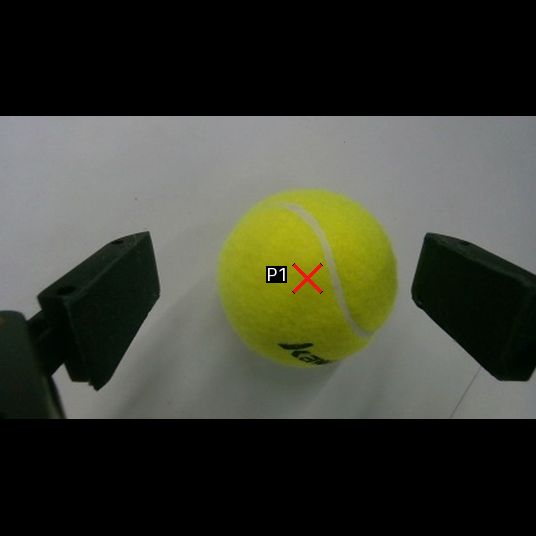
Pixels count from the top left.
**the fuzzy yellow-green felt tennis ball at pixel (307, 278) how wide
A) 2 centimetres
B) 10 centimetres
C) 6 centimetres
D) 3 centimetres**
C

